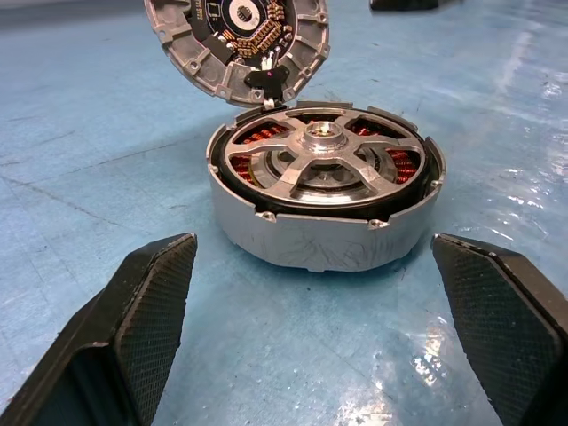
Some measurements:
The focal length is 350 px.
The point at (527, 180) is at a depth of 19cm.
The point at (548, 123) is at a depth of 24cm.
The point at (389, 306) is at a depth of 12cm.
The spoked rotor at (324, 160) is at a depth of 13cm.
